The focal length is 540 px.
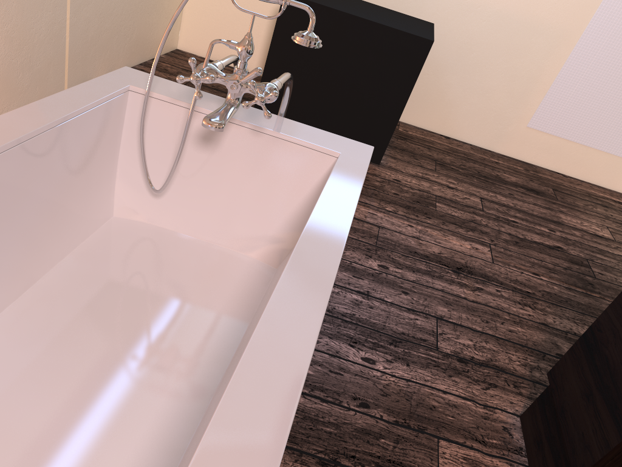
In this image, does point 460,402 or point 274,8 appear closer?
point 460,402

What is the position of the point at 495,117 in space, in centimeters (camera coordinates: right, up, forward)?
(144, 107, 419)

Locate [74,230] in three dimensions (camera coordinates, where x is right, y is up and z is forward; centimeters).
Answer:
(-63, 7, 144)

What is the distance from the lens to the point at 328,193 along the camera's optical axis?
127cm

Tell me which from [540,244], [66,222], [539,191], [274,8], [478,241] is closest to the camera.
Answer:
[66,222]

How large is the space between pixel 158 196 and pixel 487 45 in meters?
3.21

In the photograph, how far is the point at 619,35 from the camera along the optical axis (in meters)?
3.74

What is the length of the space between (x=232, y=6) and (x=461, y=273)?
2.87m

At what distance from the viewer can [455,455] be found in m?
1.63

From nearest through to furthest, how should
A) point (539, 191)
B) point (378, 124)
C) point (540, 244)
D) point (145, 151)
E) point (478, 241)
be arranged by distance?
point (145, 151) < point (478, 241) < point (540, 244) < point (378, 124) < point (539, 191)

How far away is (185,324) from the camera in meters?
1.32

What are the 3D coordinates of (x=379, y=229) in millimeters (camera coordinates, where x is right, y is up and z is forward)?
(339, 126, 2671)

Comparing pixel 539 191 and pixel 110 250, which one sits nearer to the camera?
pixel 110 250

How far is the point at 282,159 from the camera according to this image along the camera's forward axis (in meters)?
1.54

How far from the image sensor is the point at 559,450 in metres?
1.54

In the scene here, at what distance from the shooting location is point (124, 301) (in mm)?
1331

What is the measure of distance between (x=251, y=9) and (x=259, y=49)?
29cm

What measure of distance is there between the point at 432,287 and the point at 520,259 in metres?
0.74

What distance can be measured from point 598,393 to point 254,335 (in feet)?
3.51

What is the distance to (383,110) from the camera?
10.6 ft

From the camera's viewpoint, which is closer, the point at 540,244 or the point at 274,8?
the point at 540,244

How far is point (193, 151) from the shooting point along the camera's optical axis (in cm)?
156

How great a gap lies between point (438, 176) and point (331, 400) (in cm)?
223
